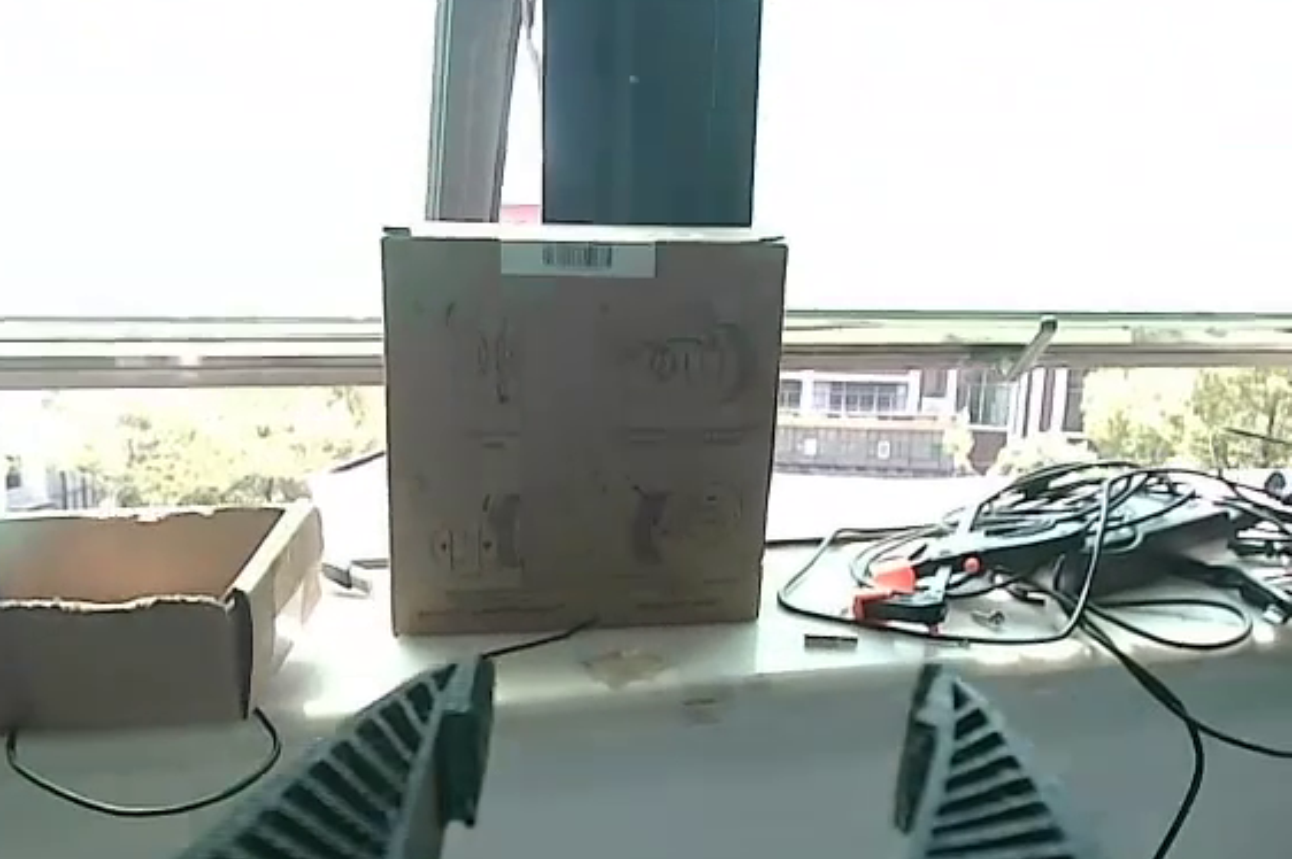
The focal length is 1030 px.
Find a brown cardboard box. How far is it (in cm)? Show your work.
Pixel: (585, 370)
Opposite edges: (585, 228), (585, 618)
Size in pixels = 618 - 228 = 390 px
Physical size: about 18.3 cm
Distance from the camera = focal length * physical size / size in pixels = 1030 * 18.3 / 390 = 48.3 cm
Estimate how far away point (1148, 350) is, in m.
1.032
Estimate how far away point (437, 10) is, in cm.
68.5
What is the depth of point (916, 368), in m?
0.996
